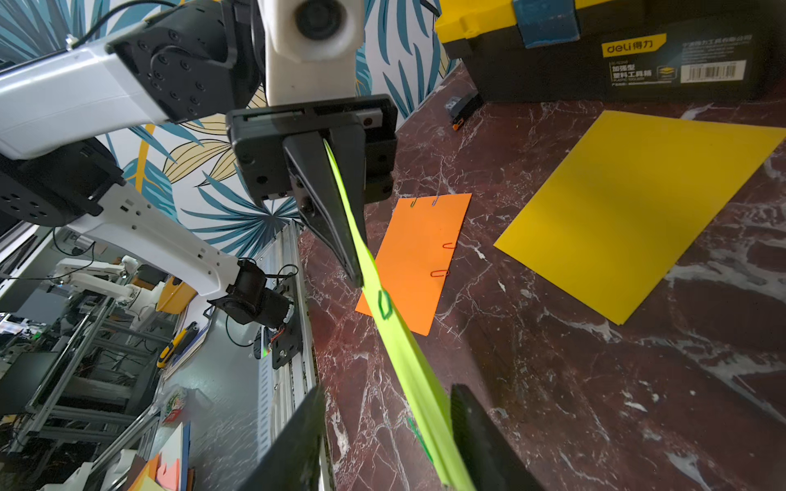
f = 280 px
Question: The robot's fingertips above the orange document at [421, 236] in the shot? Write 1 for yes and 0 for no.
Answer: 0

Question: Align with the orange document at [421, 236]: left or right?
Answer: right

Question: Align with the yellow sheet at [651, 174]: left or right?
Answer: right

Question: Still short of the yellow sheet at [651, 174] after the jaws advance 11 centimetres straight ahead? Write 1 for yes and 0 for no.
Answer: 1

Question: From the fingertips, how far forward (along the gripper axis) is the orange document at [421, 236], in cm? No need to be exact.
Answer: 34 centimetres

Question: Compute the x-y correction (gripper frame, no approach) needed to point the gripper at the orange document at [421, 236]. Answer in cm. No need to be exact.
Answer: 5 centimetres right, then 10 centimetres down

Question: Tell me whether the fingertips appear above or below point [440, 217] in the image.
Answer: below

